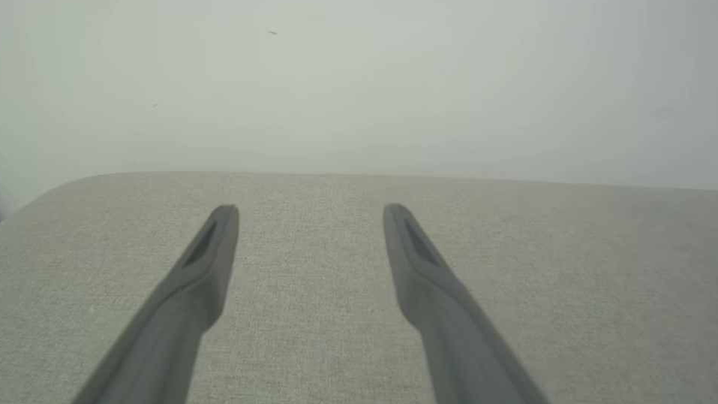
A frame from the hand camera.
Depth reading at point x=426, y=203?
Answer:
0.423 metres
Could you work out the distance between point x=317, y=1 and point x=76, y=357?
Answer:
0.519 metres
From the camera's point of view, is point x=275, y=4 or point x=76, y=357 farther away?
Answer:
point x=275, y=4
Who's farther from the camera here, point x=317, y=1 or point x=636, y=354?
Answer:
point x=317, y=1
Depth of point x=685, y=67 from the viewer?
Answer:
0.601 metres
